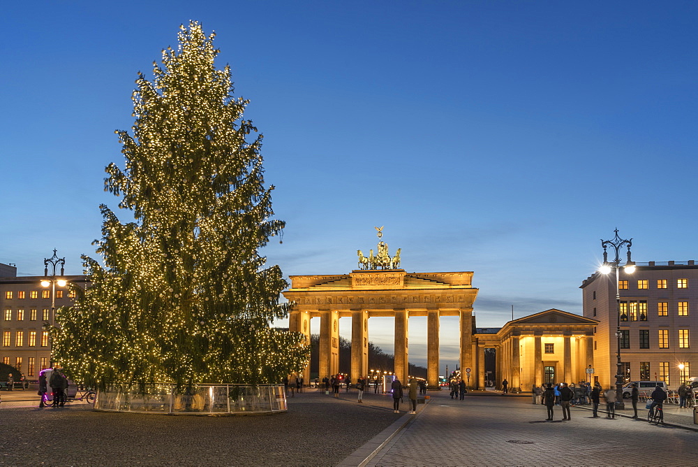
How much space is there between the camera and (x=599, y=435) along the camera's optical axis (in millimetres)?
25594

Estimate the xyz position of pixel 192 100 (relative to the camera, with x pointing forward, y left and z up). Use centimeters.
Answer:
(3012, 648, 553)

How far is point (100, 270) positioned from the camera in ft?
95.2

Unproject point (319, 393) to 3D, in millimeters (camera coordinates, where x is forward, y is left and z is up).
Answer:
(68312, 2796, -15097)

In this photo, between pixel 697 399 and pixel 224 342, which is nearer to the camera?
pixel 224 342

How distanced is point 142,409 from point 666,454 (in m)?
19.1

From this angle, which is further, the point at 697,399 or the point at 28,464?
the point at 697,399

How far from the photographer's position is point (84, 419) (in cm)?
2569

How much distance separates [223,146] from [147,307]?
7.33m

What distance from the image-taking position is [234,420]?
2664cm

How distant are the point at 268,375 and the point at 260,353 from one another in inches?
52.1

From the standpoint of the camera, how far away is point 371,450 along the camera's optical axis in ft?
59.0

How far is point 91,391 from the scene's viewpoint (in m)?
37.9

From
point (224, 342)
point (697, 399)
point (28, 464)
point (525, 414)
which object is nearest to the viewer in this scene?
point (28, 464)

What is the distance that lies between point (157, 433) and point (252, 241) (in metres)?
10.8

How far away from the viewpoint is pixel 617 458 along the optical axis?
18.0 metres

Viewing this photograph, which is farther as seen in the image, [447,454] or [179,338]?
[179,338]

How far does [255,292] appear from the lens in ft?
96.8

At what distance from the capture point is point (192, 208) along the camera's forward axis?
29.3 m

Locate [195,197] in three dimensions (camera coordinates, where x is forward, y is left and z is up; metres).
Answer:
(29.33, 6.20, 1.45)

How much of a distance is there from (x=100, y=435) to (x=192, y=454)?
15.9ft

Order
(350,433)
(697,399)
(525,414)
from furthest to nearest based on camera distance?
(697,399) > (525,414) > (350,433)

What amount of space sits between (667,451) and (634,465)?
4.03m
